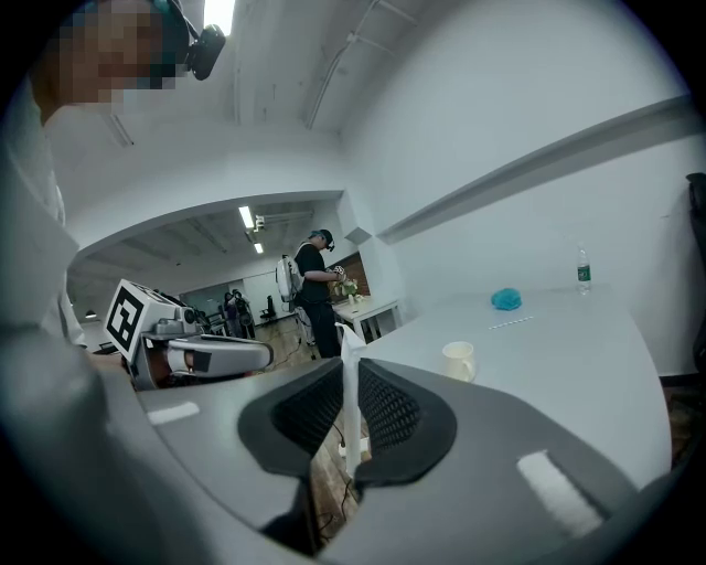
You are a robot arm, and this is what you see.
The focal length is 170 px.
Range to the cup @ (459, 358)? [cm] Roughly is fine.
34 cm.
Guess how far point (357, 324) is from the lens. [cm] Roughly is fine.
142 cm.
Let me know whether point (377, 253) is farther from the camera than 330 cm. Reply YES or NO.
NO.
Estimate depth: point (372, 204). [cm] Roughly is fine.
176 cm.
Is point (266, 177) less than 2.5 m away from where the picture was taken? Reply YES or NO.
YES.
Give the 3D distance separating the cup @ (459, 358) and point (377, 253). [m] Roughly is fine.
1.57 m.
